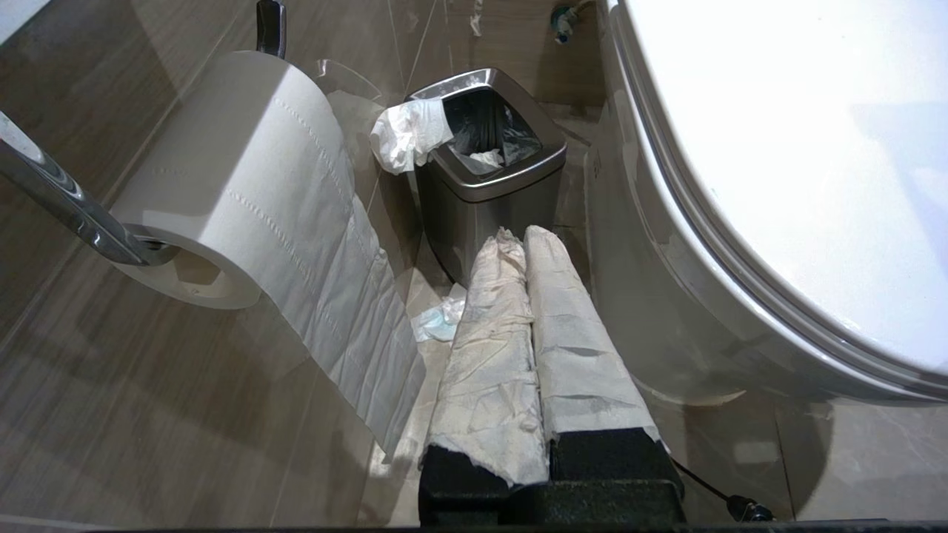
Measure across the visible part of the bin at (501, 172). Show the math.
Real size ~ 21.4 cm
Opposite edges: (417, 186), (564, 163)
Size in pixels = sqrt((564 - 417)**2 + (186 - 163)**2) = 149 px
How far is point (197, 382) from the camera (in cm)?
30.7
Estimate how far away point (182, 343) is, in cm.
28.8
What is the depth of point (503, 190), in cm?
62.0
